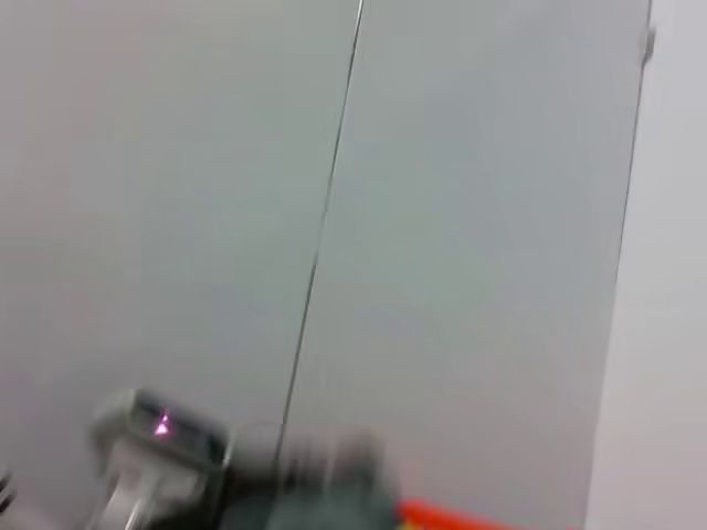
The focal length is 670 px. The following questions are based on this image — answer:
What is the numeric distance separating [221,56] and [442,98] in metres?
0.26

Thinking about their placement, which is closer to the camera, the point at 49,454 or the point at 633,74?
the point at 49,454

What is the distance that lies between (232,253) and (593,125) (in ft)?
1.60

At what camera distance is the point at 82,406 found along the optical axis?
69.5 centimetres

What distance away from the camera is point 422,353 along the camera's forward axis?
782 millimetres

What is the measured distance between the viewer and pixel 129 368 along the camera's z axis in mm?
709

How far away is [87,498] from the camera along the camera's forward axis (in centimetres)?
69.2

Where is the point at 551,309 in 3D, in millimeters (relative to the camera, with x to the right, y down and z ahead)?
(234, 52, 823)

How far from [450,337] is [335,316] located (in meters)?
0.14

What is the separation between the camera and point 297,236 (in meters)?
0.76

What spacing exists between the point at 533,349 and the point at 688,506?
23.1 cm

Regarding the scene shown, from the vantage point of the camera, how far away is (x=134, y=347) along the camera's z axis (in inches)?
28.00

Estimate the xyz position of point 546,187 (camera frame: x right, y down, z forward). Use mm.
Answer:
(230, -100, 834)

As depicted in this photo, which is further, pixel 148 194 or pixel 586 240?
pixel 586 240

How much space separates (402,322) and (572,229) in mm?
250

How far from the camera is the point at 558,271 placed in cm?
82.8

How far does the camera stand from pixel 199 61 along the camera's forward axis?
746mm

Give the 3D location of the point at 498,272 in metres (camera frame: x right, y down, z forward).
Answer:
(0.167, 0.006, 0.810)

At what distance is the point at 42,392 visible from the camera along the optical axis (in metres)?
0.69

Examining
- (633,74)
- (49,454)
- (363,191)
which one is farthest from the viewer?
(633,74)

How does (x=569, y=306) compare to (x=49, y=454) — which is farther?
(x=569, y=306)

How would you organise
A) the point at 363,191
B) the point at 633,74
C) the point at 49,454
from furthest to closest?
the point at 633,74 > the point at 363,191 > the point at 49,454

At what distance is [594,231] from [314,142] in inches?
14.52
